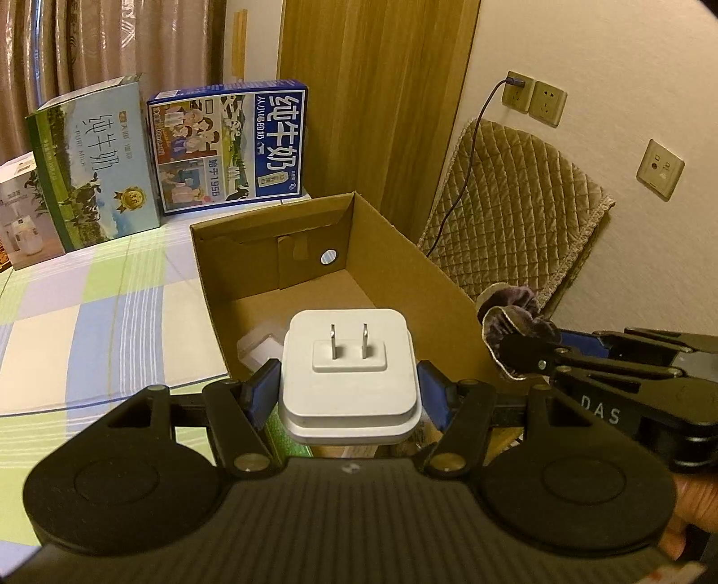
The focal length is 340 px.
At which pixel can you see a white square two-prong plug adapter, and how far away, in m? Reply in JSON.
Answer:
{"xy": [348, 373], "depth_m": 0.127}

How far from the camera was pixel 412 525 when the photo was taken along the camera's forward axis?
44 millimetres

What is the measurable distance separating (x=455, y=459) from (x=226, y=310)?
0.39 meters

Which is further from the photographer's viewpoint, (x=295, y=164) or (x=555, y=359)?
(x=295, y=164)

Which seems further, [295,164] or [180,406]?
[295,164]

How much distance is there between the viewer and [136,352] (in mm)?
346

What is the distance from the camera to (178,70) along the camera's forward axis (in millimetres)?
1023

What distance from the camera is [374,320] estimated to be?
5.89 inches

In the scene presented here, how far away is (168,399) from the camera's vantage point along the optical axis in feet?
0.27

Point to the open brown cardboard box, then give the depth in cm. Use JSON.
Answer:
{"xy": [404, 269], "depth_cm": 37.0}

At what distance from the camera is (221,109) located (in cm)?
47.1

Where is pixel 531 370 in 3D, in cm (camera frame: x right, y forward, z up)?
(10.5, 17.0, -5.0)

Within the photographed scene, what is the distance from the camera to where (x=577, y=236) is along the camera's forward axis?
53.2 centimetres

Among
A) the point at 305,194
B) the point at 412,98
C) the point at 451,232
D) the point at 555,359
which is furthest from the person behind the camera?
the point at 451,232

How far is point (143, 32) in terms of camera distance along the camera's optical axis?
2.651 feet

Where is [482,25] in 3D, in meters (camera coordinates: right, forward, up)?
(0.337, 0.613, 0.660)

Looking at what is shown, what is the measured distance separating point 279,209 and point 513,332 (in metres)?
0.28

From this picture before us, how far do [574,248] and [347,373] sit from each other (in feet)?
2.01

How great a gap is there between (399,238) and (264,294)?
19.8cm
